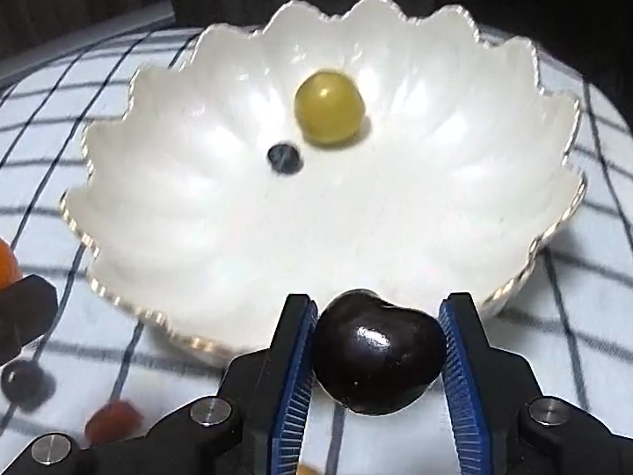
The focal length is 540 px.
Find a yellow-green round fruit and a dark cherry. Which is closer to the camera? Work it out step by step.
Yellow-green round fruit: at (327, 99), depth ≈ 35.0 cm
Dark cherry: at (376, 357), depth ≈ 10.1 cm
Comparison: 10.1 < 35.0
Closer to the camera: dark cherry
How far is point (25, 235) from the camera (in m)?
0.329
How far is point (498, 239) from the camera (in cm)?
28.6
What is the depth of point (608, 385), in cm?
22.7
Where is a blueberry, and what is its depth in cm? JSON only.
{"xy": [283, 158], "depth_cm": 34.7}
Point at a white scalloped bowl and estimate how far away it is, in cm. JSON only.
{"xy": [459, 179], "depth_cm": 33.9}
